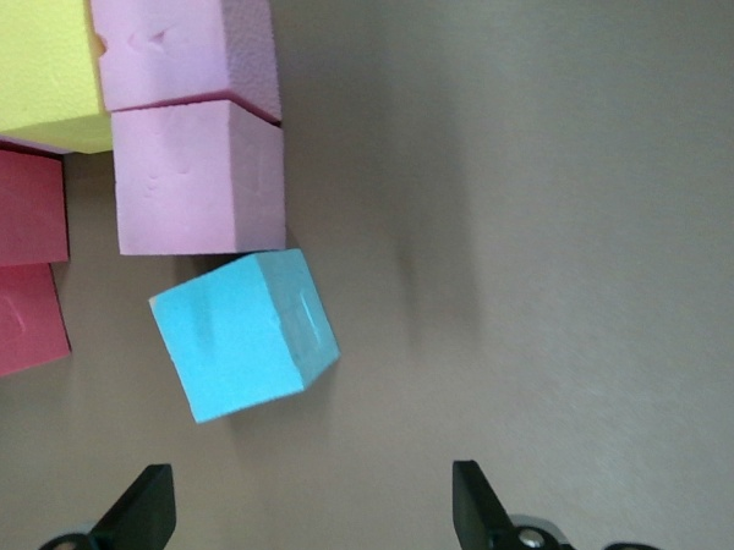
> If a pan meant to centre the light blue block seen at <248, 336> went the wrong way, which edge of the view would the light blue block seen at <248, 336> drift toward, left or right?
Left.
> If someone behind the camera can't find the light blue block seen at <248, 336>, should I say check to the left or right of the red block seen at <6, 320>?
Right.
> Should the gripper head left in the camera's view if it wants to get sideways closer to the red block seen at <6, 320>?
Yes.
